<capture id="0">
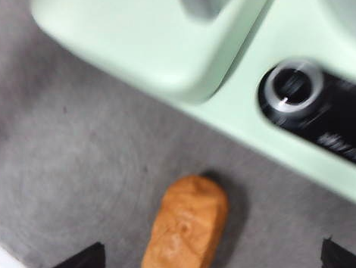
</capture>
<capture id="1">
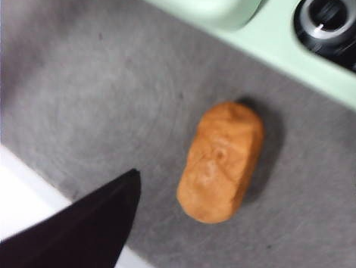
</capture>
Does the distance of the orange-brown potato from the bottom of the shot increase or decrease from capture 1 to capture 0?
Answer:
Decrease
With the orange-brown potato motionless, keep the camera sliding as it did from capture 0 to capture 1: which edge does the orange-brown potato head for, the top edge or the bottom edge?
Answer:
The top edge
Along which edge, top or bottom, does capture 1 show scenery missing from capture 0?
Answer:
Bottom
